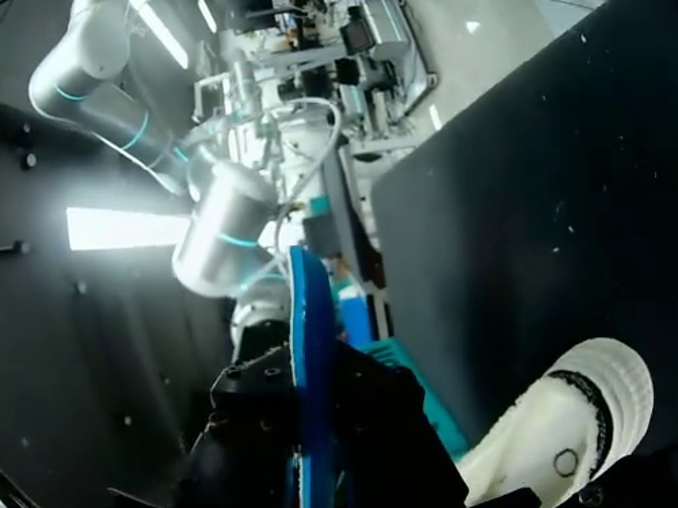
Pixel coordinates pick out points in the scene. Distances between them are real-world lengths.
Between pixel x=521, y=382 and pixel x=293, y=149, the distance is 4.86 meters.
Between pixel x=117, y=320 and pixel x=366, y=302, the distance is 2.86 meters.
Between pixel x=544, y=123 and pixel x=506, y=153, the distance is 0.05 meters.
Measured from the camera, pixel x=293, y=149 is 4.58 meters away.
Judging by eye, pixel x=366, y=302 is 1.43 meters from the camera.
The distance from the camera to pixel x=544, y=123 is 0.12 meters.
